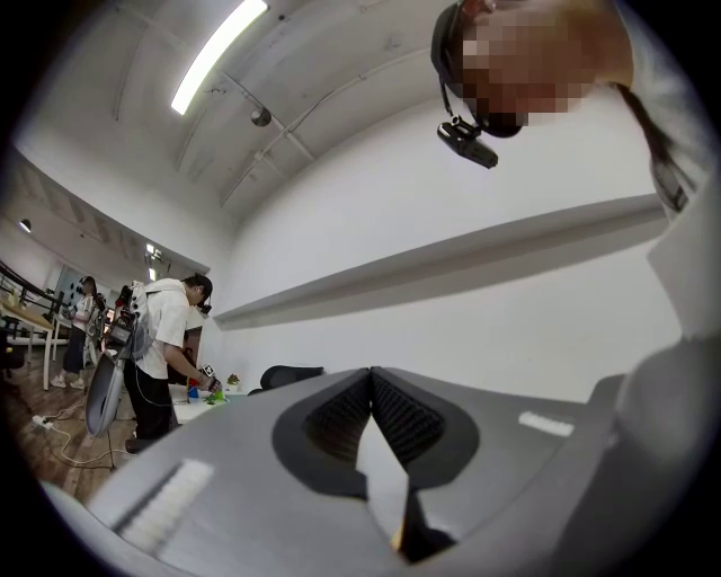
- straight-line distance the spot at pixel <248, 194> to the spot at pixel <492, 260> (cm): 274.1
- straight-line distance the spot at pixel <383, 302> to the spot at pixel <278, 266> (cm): 76.4
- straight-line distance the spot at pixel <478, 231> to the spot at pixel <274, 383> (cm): 108.8
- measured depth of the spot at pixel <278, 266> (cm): 108.1
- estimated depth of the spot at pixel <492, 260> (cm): 57.5
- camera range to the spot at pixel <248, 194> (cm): 190.7
